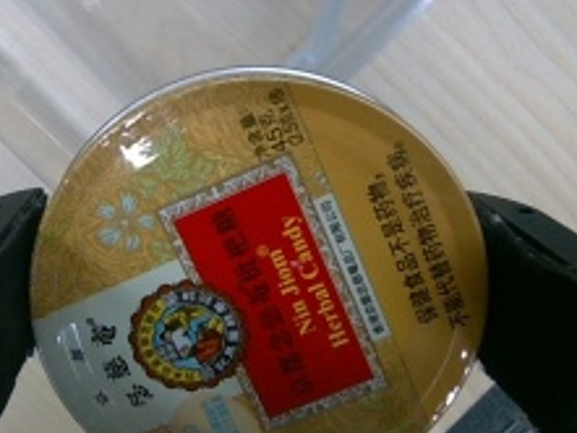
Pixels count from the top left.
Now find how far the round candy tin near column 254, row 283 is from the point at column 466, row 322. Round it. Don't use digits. three centimetres
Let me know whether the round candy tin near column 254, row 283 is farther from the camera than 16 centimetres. no
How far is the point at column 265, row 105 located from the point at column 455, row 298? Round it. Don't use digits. four centimetres
